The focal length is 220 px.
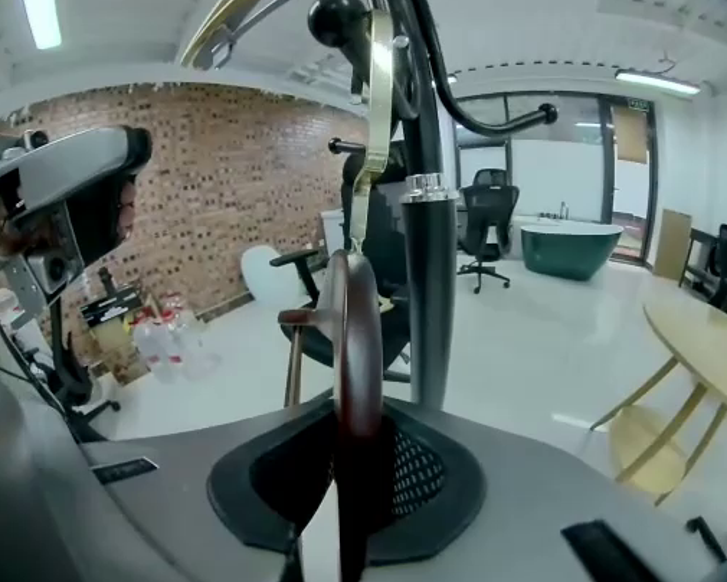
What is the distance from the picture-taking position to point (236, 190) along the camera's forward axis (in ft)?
9.12

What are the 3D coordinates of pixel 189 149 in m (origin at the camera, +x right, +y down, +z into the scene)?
(-2.287, -1.915, 2.073)

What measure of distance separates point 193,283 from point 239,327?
95.8 centimetres

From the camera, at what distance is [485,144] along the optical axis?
4.23 meters

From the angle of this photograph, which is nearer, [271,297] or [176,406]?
[176,406]

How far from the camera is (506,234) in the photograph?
2.24 meters

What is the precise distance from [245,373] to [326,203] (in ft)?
11.74

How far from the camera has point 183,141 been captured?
1.98 metres

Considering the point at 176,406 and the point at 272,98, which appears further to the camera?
the point at 272,98

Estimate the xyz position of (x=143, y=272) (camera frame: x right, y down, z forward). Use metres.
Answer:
(-2.758, -0.225, 1.970)

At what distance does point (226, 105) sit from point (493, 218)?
12.908ft

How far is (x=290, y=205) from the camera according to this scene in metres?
3.60

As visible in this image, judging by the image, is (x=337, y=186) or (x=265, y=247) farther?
(x=337, y=186)

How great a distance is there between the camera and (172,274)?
2.29 m

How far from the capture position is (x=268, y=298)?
3.04 m

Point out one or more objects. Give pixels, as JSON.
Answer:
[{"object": "pole", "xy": [429, 290]}]

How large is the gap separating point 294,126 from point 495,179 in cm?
344.5

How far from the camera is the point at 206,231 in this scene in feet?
8.41
